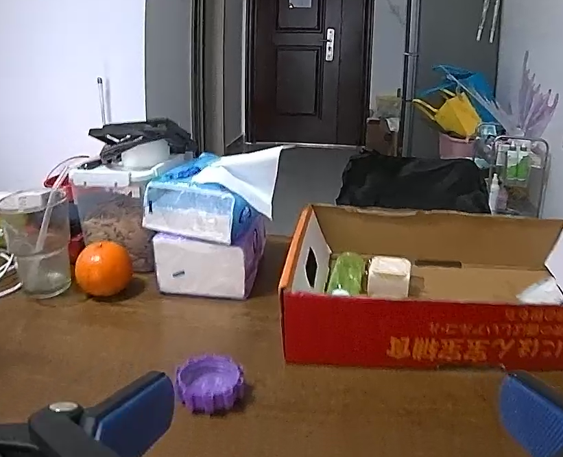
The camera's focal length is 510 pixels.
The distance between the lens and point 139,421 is 11 centimeters.
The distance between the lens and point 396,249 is 61 centimeters.
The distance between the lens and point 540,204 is 199 centimeters.
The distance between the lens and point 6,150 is 293 centimeters.
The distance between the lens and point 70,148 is 286 centimeters.
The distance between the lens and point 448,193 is 160 centimeters.
